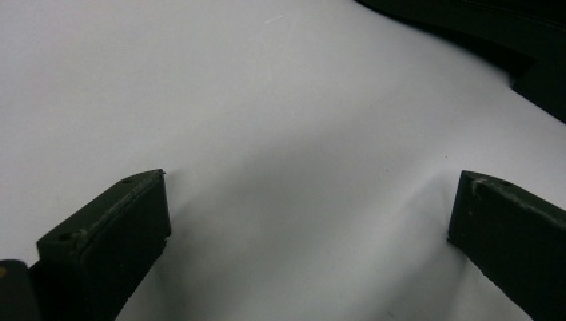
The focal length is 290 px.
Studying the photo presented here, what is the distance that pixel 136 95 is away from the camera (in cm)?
12.8

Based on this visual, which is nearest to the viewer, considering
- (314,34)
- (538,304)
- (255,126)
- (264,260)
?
(538,304)

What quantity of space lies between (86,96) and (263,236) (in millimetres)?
101

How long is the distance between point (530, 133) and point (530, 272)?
80 mm

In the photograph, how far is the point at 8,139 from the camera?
12.0cm

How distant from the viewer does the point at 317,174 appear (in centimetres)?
11.2

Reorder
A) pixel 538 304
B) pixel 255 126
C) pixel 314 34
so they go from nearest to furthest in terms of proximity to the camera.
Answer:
pixel 538 304
pixel 255 126
pixel 314 34

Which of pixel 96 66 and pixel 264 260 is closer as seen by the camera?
pixel 264 260

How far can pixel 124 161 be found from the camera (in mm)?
115

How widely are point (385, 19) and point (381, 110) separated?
5.5 centimetres

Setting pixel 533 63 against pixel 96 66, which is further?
pixel 96 66

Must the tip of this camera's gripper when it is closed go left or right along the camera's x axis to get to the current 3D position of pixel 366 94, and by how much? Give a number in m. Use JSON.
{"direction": "right", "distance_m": 0.027}

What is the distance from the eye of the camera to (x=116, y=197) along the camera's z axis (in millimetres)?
69

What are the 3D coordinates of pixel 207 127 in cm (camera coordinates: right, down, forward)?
(-3.2, -1.4, 12.1)

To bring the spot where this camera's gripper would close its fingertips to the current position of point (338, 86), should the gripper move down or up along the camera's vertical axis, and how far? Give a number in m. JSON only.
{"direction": "up", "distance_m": 0.041}

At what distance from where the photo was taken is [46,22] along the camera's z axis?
0.485ft

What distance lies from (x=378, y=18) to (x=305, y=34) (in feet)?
0.13

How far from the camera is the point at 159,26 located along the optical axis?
5.74 inches

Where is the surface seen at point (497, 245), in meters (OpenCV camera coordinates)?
(0.054, 0.021, 0.072)

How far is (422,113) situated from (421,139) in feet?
0.04

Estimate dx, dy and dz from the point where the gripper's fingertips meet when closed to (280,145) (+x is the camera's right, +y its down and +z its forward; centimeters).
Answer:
(-1.0, -1.4, 0.4)

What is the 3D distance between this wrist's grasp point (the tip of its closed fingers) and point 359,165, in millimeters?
21

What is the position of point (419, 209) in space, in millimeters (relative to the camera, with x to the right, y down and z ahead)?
(50, 18, 106)

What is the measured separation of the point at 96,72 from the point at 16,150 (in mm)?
46

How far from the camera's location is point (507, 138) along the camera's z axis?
0.12 m

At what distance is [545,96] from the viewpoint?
4.63 inches

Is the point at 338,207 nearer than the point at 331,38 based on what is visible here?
Yes
